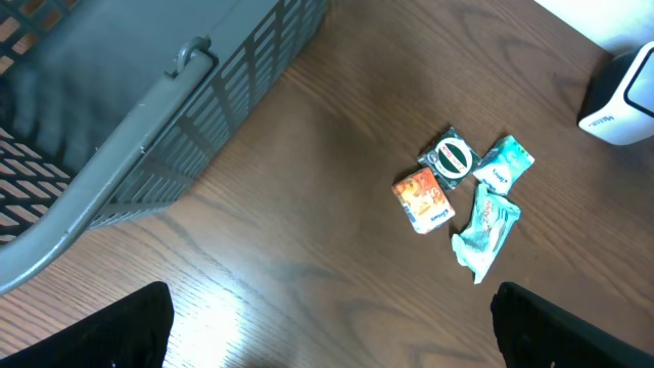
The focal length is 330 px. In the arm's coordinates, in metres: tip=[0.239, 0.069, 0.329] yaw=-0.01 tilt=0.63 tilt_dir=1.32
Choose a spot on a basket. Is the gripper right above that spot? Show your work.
Basket: pixel (112, 137)
Going straight down, the gripper lands at: (282, 249)
Error right in the picture ≈ -0.088 m
Error up in the picture ≈ 0.060 m
Picture right, in the arm's axes = (cos(yaw), sin(yaw)) = (cos(-0.01), sin(-0.01)) = (1.000, -0.010)
Picture up, in the arm's axes = (-sin(yaw), cos(yaw)) = (0.010, 1.000)
Move = error right · picture right + error up · picture up = -0.088 · (1.000, -0.010) + 0.060 · (0.010, 1.000) = (-0.087, 0.061) m
Goal = tip + move = (0.239, 0.069) + (-0.087, 0.061) = (0.152, 0.130) m
Distance to move = √((-0.087)² + 0.061²) = 0.106 m
Lined up (within 0.02 m)? 0.106 ≥ 0.02, so no
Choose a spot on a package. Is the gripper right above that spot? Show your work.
Package: pixel (419, 192)
Going straight down, the gripper lands at: (282, 249)
Error right in the picture ≈ 0.172 m
Error up in the picture ≈ 0.074 m
Picture right, in the arm's axes = (cos(yaw), sin(yaw)) = (cos(-0.01), sin(-0.01)) = (1.000, -0.010)
Picture up, in the arm's axes = (-sin(yaw), cos(yaw)) = (0.010, 1.000)
Move = error right · picture right + error up · picture up = 0.172 · (1.000, -0.010) + 0.074 · (0.010, 1.000) = (0.173, 0.072) m
Goal = tip + move = (0.239, 0.069) + (0.173, 0.072) = (0.412, 0.141) m
Distance to move = √(0.173² + 0.072²) = 0.187 m
Lined up (within 0.02 m)? 0.187 ≥ 0.02, so no
